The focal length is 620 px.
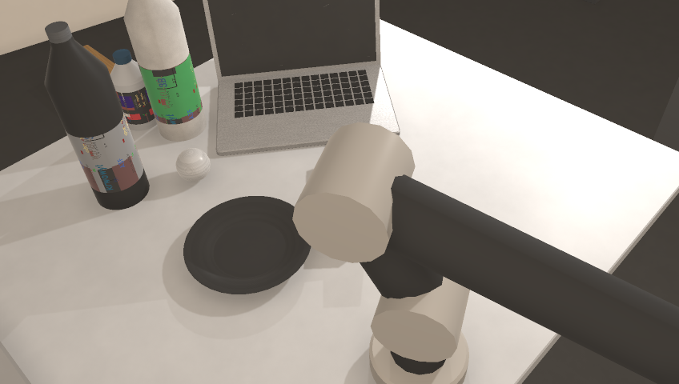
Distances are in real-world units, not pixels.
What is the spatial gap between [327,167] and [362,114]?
586mm

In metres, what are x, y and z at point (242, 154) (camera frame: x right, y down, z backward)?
(-0.173, -0.068, -1.107)

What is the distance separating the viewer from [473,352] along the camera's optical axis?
812 millimetres

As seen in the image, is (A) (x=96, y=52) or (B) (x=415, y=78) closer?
(B) (x=415, y=78)

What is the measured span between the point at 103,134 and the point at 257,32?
1.333ft

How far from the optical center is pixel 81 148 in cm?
93.0

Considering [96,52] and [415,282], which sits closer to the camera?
[415,282]

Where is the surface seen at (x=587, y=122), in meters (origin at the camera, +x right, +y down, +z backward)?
(0.449, -0.126, -1.129)

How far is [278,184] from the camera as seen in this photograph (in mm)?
1048

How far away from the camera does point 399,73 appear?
1262 millimetres

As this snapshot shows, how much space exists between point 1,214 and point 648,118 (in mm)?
2417

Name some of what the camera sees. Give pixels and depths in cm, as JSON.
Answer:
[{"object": "bottle", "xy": [131, 91], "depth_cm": 110.4}, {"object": "plate", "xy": [245, 246], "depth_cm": 95.0}, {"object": "ball", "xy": [193, 165], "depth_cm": 102.2}, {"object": "laptop", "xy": [295, 71], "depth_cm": 125.5}]

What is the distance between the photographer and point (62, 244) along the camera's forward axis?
973 mm

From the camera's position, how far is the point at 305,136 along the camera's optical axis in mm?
1115

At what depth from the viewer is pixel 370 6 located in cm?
119.5

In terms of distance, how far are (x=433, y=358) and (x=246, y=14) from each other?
2.516 feet

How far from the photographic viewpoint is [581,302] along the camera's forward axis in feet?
1.81
